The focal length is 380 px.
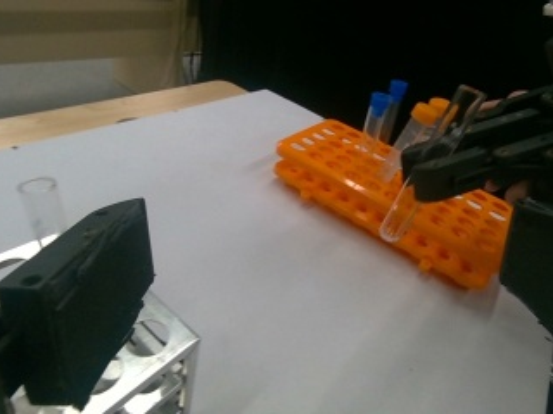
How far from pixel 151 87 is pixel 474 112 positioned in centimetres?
197.0

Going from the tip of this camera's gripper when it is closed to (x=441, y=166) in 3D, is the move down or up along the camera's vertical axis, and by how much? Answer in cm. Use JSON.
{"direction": "up", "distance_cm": 2.8}

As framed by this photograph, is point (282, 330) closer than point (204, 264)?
Yes

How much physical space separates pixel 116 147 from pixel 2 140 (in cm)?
12.6

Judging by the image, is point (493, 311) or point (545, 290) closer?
point (545, 290)

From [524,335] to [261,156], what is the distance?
323 mm

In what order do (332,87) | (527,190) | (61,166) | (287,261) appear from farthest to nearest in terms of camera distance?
1. (332,87)
2. (61,166)
3. (287,261)
4. (527,190)

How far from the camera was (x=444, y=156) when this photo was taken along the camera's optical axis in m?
0.205

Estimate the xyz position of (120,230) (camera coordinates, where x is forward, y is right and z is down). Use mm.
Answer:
(79, -33, 5)

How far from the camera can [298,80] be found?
136.1 cm

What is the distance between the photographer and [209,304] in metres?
0.273

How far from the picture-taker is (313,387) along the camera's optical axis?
0.238 m

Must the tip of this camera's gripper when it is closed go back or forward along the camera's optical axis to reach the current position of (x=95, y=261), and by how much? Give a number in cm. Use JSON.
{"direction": "back", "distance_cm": 4.2}

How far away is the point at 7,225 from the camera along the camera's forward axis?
294 mm

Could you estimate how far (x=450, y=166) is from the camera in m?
0.195

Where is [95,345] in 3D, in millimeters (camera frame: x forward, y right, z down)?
(71, -34, 26)

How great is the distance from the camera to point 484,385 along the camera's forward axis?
0.262m

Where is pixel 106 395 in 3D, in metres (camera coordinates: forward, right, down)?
(0.143, -0.064, 0.072)

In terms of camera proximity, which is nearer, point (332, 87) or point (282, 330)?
point (282, 330)

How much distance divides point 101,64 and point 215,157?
7.183 feet

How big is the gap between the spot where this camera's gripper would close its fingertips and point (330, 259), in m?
0.232

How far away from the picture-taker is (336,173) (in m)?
0.367

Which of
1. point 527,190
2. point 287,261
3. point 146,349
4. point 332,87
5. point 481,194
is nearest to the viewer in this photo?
point 146,349

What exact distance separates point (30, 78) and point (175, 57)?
2.680 feet

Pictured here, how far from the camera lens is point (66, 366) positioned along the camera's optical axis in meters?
0.063

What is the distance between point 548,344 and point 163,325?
314 millimetres

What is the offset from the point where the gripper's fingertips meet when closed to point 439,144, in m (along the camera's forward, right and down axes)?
(0.092, 0.077, -0.041)
